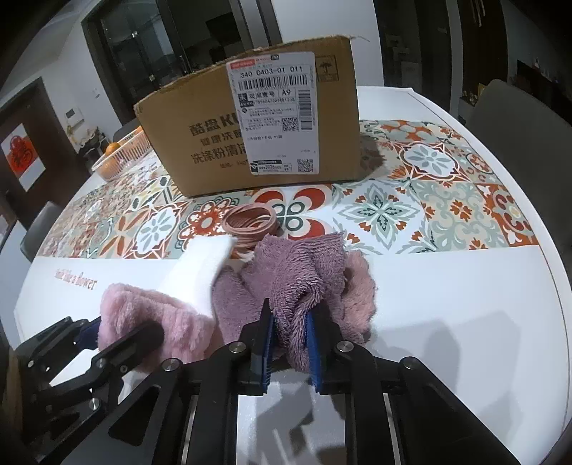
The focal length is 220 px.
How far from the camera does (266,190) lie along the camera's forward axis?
24.5 centimetres

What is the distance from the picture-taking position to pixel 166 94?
0.153 meters

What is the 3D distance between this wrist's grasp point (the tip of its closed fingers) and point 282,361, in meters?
0.040

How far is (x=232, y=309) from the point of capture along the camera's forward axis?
142 millimetres

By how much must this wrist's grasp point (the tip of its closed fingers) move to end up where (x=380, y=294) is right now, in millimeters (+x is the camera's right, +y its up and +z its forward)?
(64, 2, 16)

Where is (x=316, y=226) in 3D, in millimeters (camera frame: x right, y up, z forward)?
(24, 18, 197)

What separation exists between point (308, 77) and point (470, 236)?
19.8 cm

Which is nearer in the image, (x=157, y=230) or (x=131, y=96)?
(x=157, y=230)

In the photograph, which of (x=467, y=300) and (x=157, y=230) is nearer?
(x=467, y=300)

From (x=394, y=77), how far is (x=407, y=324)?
3.606 meters

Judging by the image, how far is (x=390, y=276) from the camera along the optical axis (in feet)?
0.499

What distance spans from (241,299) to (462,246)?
0.188 meters

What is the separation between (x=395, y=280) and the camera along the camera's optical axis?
0.149 m

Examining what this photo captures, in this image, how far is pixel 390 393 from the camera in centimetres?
6.1

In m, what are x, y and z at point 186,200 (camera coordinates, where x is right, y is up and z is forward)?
(-0.143, 0.064, 0.278)

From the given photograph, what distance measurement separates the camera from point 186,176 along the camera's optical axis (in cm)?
24.2

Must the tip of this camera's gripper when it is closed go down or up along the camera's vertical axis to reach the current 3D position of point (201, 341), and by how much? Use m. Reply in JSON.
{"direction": "down", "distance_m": 0.026}

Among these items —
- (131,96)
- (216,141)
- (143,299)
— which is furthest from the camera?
(131,96)

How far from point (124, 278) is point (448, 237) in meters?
0.349

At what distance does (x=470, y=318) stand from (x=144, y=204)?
44.3 cm

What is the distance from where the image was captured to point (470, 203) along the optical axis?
0.570 feet

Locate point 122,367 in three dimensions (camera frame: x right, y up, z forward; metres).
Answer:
(-0.089, -0.065, 0.079)

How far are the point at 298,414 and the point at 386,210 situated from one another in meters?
0.183

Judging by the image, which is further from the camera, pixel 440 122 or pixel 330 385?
pixel 440 122

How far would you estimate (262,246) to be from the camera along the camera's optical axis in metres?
0.171

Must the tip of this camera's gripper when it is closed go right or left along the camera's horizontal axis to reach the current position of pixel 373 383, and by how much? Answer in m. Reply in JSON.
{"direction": "right", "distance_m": 0.025}

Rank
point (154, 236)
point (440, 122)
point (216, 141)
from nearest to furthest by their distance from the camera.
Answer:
point (216, 141)
point (154, 236)
point (440, 122)
